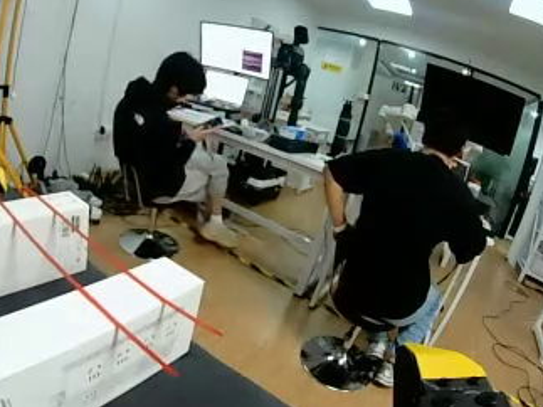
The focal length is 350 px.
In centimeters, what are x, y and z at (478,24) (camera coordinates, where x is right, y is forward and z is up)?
(267.0, 341.0, 209.2)

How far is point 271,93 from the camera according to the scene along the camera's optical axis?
3148 mm

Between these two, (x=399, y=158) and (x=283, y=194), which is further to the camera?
(x=283, y=194)

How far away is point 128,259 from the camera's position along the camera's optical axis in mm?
1860

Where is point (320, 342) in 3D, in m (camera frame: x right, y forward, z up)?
(0.265, 1.670, -0.683)

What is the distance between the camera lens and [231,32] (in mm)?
2316

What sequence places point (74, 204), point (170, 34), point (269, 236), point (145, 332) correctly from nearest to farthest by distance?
point (145, 332) → point (74, 204) → point (269, 236) → point (170, 34)

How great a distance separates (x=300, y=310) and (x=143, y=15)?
270.1 cm

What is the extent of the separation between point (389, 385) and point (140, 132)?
1716 mm

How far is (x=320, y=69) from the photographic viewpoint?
5.69 m

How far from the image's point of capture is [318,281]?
2114mm

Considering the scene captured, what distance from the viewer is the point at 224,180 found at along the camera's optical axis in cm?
201.6

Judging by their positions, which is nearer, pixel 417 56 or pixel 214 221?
pixel 214 221

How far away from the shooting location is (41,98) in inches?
83.84

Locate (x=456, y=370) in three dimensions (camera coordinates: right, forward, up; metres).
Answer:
(0.051, 0.077, -0.043)

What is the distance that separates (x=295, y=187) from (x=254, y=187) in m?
0.98

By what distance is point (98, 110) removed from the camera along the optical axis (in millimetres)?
2660

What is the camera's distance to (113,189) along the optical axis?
2597 millimetres

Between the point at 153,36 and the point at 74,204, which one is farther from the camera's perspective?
the point at 153,36

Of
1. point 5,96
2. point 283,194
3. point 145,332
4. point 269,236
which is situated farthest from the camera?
point 283,194

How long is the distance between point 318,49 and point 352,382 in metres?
5.38

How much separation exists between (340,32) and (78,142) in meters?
4.63

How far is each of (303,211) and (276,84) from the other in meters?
1.26
